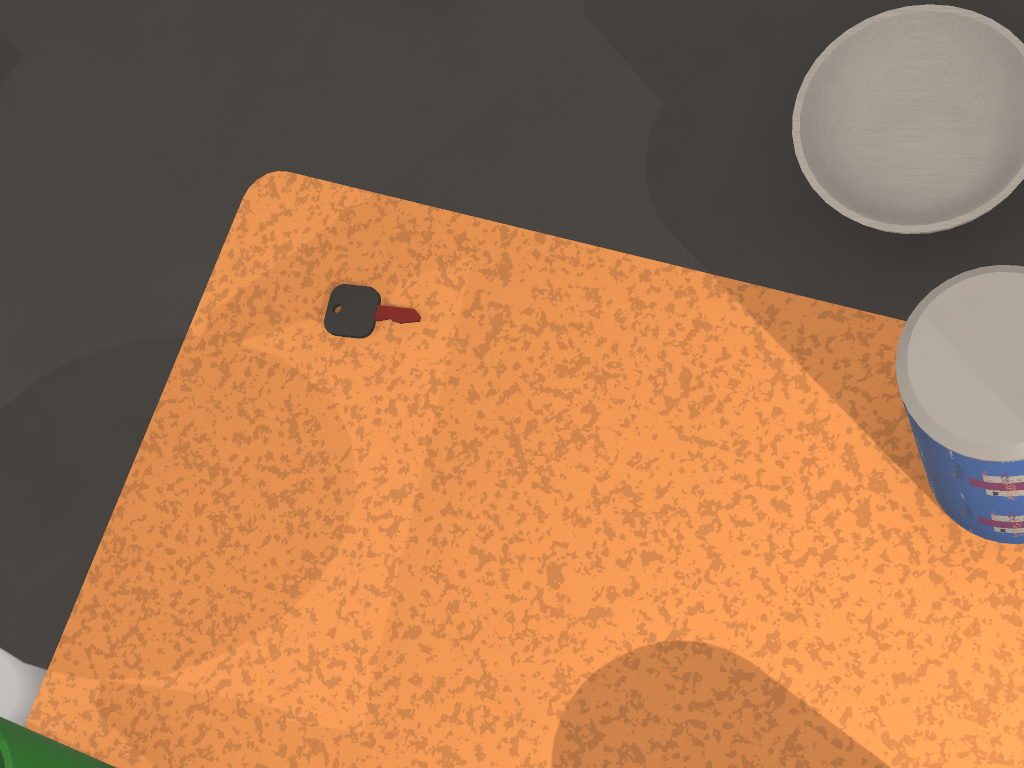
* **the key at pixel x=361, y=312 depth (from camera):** 0.78 metres.
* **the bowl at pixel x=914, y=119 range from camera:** 0.73 metres.
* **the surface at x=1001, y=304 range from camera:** 0.58 metres.
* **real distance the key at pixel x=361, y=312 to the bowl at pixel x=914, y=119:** 0.25 metres.
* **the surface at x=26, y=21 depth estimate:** 0.89 metres.
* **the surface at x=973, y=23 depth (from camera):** 0.71 metres.
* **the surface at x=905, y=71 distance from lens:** 0.73 metres.
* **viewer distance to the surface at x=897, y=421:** 0.70 metres.
